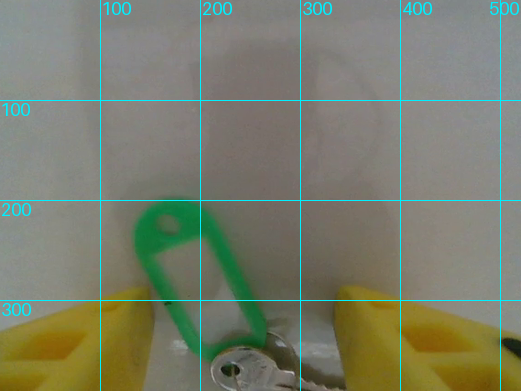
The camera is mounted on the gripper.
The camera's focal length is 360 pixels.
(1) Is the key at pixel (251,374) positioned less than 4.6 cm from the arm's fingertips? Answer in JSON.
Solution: {"value": true}
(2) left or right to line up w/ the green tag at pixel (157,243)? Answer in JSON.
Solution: {"value": "left"}
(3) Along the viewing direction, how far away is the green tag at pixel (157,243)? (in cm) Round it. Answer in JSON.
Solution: {"value_cm": 9}
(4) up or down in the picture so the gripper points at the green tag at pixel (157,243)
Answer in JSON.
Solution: {"value": "up"}
